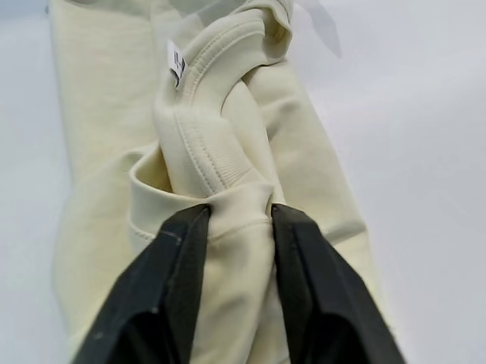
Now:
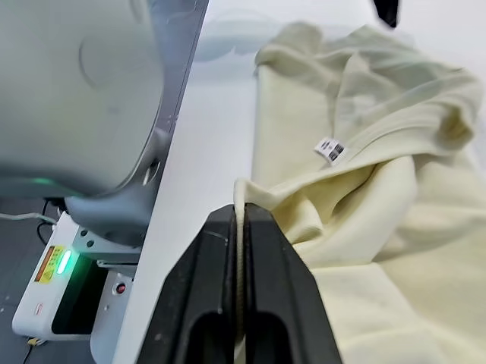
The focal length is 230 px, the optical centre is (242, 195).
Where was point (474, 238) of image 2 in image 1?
[273, 152]
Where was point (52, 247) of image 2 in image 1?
out of view
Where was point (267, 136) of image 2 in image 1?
[58, 83]
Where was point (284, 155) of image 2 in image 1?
[77, 103]
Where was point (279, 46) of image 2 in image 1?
out of view
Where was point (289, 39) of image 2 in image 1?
out of view
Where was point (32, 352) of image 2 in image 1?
out of view
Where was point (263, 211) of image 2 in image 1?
on the gripper
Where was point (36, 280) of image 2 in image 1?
out of view
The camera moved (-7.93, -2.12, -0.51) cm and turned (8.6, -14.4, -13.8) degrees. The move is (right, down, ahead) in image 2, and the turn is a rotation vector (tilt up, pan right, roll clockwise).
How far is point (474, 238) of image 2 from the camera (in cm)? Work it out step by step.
In image 1: (273, 152)
Lens distortion: small
With the camera's turn undone = (273, 152) rotated by (-8.6, 14.4, 13.8) degrees = (340, 201)
Disparity in x = 340 - 474 = -134 px
Pixels from centre = 340 - 242 = 98 px
Depth = (focal length * move right - pixels from centre * move ahead) / disparity = (230 * (-7.93) - 98 * (-0.51)) / (-134) = (-1823.9 - (-49.98)) / (-134) = -1773.92 / (-134) = 13.2 cm
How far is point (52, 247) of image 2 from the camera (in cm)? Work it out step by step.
In image 1: out of view, so can't triangulate
Depth by eye: about 68.1 cm
